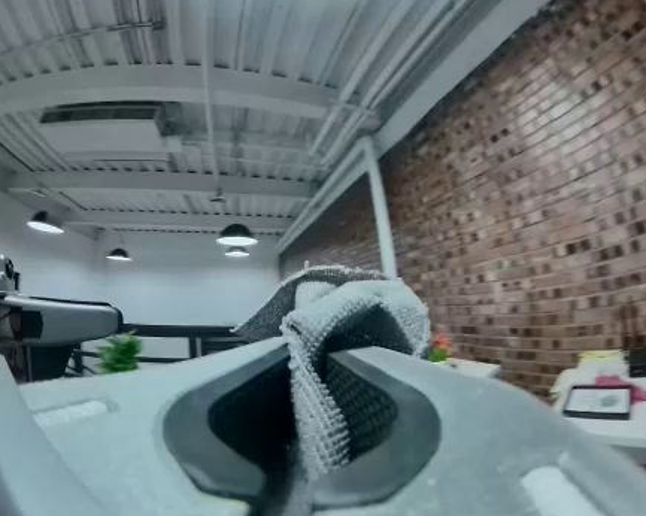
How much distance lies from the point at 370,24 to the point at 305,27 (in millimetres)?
503

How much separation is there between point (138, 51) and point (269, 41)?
1095 mm

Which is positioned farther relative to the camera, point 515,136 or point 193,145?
point 193,145

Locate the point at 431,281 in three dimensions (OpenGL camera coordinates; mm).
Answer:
(929, -213, -1847)

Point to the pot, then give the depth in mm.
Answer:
[436, 351], 1025 mm

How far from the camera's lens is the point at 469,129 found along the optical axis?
51.33 inches

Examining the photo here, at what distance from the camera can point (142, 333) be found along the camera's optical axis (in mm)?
1288

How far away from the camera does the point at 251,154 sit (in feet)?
8.64

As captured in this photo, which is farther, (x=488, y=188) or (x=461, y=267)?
(x=461, y=267)

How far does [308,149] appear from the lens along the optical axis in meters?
2.35

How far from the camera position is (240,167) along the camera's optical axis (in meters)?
2.98

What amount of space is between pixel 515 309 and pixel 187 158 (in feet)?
11.21

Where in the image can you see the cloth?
(339, 327)

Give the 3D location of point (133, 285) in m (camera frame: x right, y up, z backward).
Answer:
(-4.172, -0.745, -4.104)

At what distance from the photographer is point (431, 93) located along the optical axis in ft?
4.61

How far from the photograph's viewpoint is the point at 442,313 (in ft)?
5.77

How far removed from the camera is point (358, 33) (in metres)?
1.22

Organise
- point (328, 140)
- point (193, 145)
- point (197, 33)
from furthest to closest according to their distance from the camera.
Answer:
point (328, 140)
point (193, 145)
point (197, 33)

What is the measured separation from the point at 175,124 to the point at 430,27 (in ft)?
7.92
